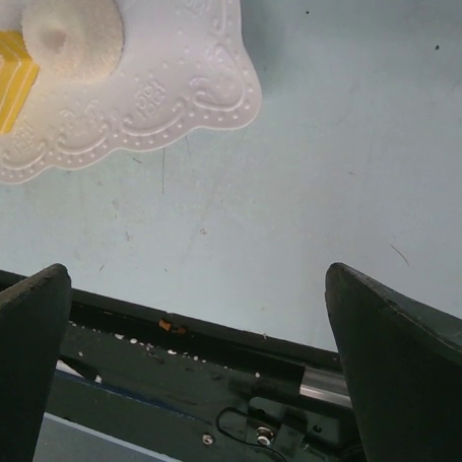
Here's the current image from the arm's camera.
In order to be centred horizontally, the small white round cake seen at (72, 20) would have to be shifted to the right.
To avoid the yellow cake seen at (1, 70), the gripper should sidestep right.
